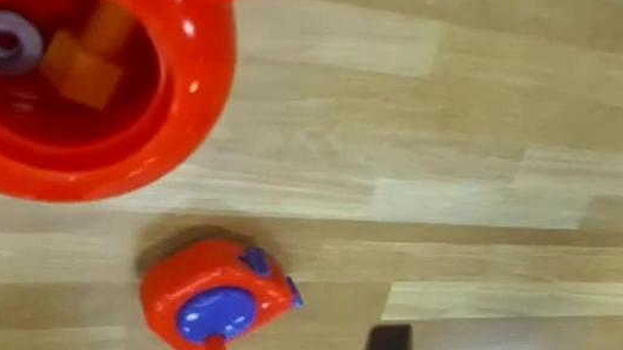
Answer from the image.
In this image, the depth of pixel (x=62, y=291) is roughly 40.1 centimeters.
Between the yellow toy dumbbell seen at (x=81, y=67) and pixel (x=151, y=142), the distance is 5.5 centimeters.
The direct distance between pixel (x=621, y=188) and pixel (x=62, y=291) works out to 27.6 centimeters.
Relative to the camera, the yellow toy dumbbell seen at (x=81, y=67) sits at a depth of 31.5 centimeters.
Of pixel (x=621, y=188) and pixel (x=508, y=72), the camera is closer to pixel (x=508, y=72).
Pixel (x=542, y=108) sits 40.5 centimeters from the camera.
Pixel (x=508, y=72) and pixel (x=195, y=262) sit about 15.9 centimeters from each other.
